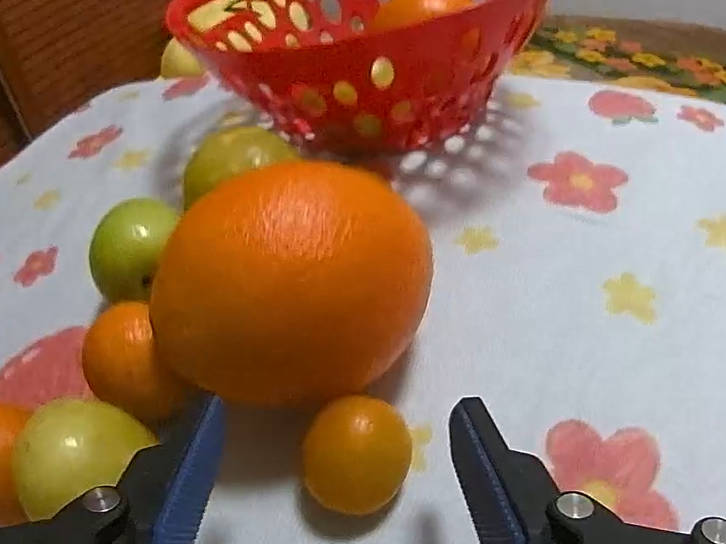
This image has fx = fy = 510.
After applying np.flipud to the image, which would appear lower, the big orange near (291, 285) or the small round orange tangerine near (357, 451)?
A. the big orange
B. the small round orange tangerine
A. the big orange
Which of the big orange near (291, 285) or the small round orange tangerine near (357, 451) would a wiper moving downward from the image's top border reach sooner?
A. the small round orange tangerine
B. the big orange
B. the big orange
